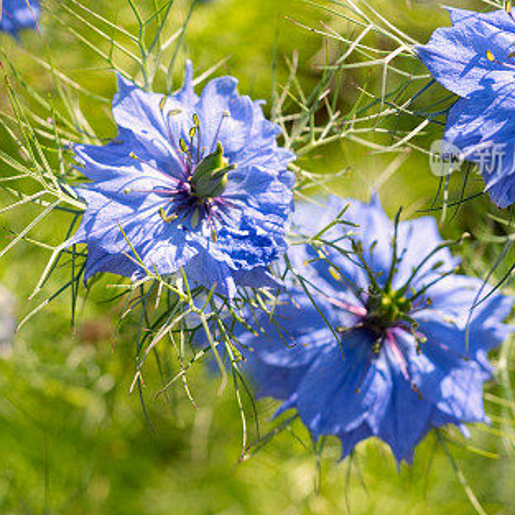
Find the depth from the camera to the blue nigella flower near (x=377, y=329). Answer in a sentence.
Looking through the camera, the blue nigella flower near (x=377, y=329) is about 10.1 in away.
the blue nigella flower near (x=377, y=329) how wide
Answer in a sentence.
Measured across, the blue nigella flower near (x=377, y=329) comes to 1.5 in.
